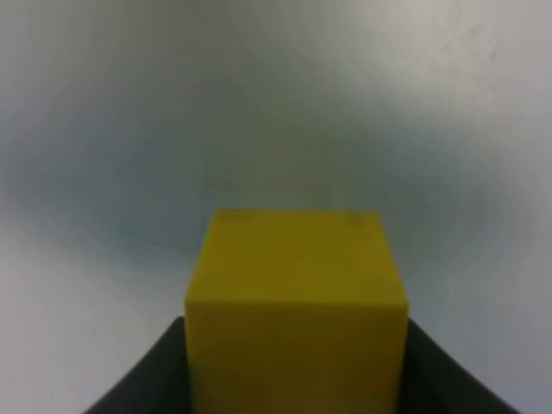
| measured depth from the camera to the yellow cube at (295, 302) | 0.10m |
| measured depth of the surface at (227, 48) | 0.14m |
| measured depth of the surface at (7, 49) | 0.14m |
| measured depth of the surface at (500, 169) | 0.15m |
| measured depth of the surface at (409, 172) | 0.15m |
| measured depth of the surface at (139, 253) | 0.17m |
